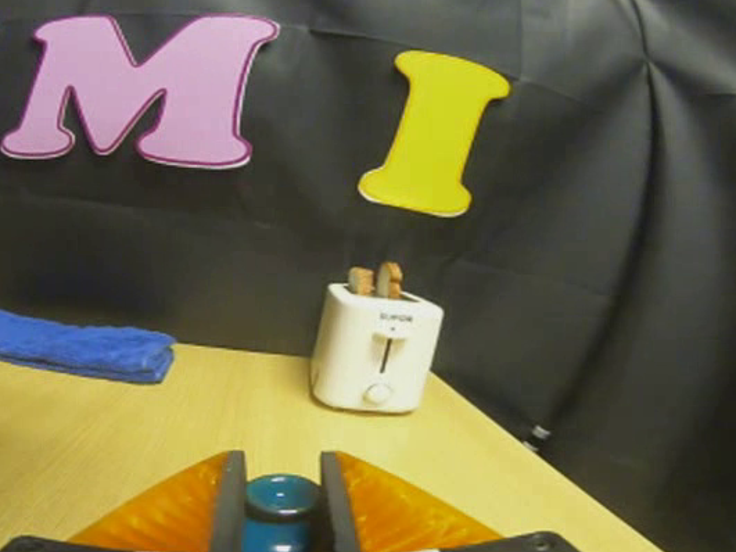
Query: Who is nearer to the camera, the table @ 111,437 or the teal lid @ 279,523?
Result: teal lid
Query: Looking at this photo, what's the depth of the spot at 456,527? Answer in mm. Digits only.
Result: 90
Query: What's the depth to the spot at 513,3? Answer in mm. Digits only.
Result: 630
Query: How far off is the spot at 366,291 from whoever took this picture? Answer in mm. Digits only.
Result: 542
Query: What's the 3D distance the teal lid @ 279,523 to the table @ 111,437? Answer in mm. Digits only.
Result: 305
Query: How far does the spot at 318,243 lie from the point of view of this shot? Answer in mm. Digits only.
Result: 650
Query: Which is nearer in depth, the spot at 330,31 or the spot at 137,526?
Result: spot at 137,526
